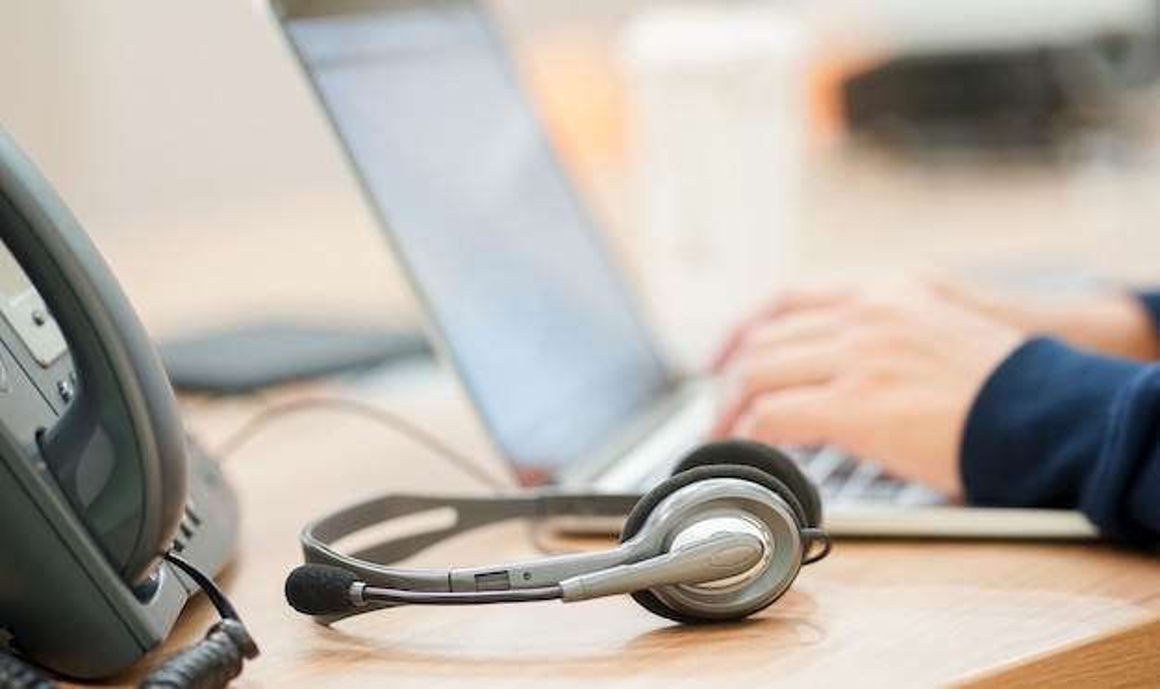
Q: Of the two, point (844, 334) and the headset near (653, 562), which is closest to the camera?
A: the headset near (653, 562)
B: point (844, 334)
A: A: the headset near (653, 562)
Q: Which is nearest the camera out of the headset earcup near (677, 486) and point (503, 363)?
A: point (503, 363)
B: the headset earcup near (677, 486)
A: B: the headset earcup near (677, 486)
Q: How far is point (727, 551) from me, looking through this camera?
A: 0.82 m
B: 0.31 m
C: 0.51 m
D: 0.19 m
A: A: 0.82 m
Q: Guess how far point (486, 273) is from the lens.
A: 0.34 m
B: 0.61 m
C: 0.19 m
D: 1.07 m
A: D: 1.07 m
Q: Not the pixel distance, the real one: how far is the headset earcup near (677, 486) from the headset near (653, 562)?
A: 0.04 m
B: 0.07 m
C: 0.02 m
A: A: 0.04 m
